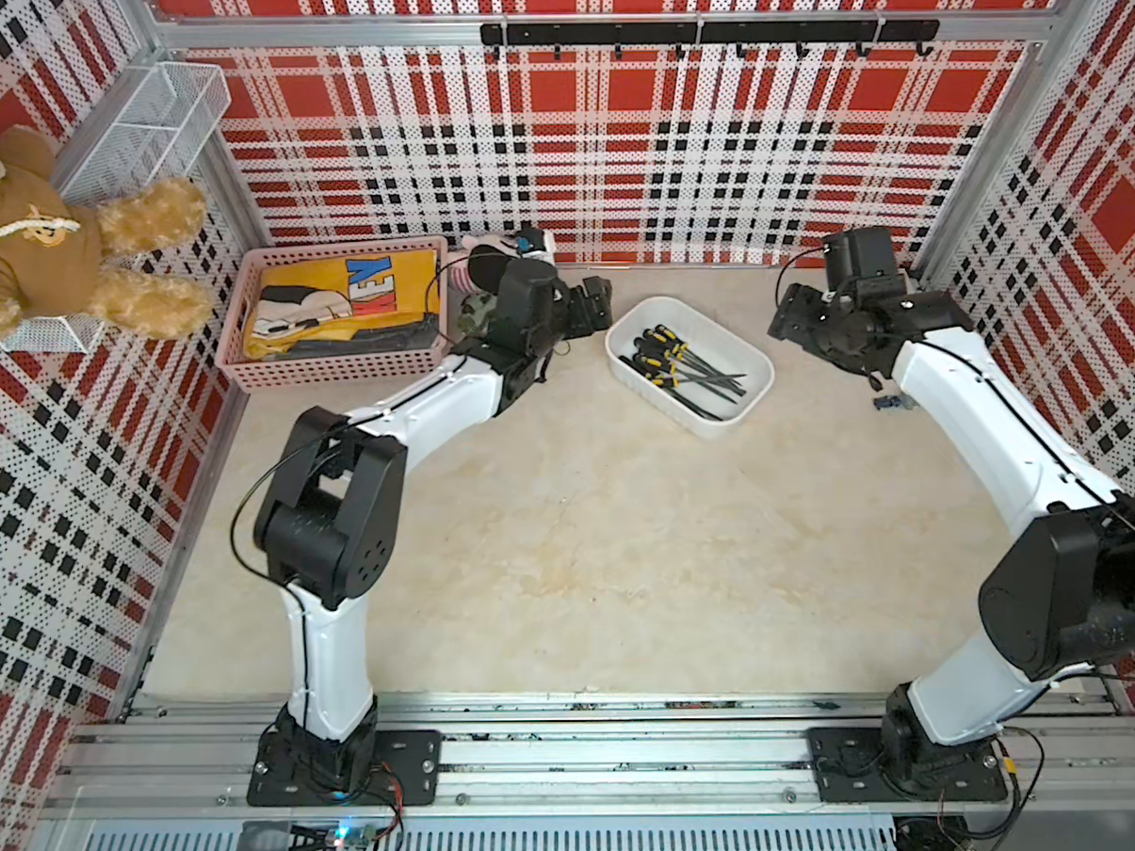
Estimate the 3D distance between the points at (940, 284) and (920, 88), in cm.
39.4
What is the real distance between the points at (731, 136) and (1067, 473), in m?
0.745
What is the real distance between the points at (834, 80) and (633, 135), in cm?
30.2
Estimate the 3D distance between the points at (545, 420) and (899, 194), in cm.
70.3
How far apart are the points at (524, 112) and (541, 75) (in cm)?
7.2
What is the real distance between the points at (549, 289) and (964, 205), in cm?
78.7
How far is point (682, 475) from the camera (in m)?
0.987
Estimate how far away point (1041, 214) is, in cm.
98.2
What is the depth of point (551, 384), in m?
1.092
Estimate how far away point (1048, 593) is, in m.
0.446
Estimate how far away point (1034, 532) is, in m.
0.447
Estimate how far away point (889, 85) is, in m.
1.006
